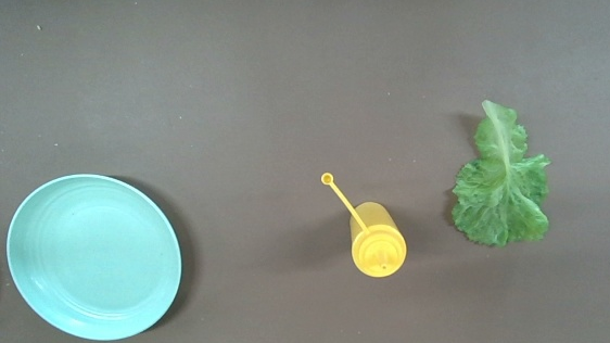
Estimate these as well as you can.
<question>camera frame: the location of the yellow squeeze bottle seen at 380,250 relative to the green lettuce leaf seen at 500,190, as left/right, up/down, forward/back distances? [millimeters] A rough figure will do.</question>
<answer>146 mm left, 61 mm down, 122 mm back</answer>
<question>In this photo, with respect to the mint-green plate seen at 94,253, does the green lettuce leaf appear left or right?</question>
<answer>right</answer>
<question>To reach the mint-green plate seen at 94,253, which vertical direction in the picture must the green lettuce leaf travel?</question>
<answer>down</answer>
<question>Compared with 400 mm, is the mint-green plate seen at 94,253 narrower? Return a boolean.</question>
<answer>true</answer>
